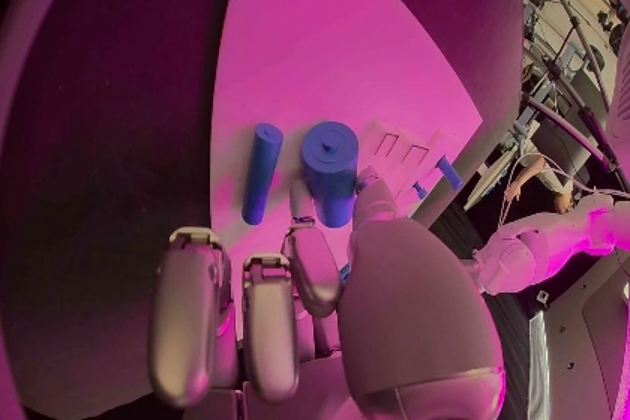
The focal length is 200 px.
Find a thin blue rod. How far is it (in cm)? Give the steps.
Location: (261, 171)
Edge pixels: (253, 223), (270, 124)
Size in the image = sqrt((270 - 253)^2 + (223 - 124)^2) = 100 px
True size ≈ 4.8 cm
Depth = focal length * true size / size in the image = 200 * 4.8 / 100 = 9.6 cm
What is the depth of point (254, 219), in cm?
11.5
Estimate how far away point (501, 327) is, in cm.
155.3
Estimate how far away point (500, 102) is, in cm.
29.3
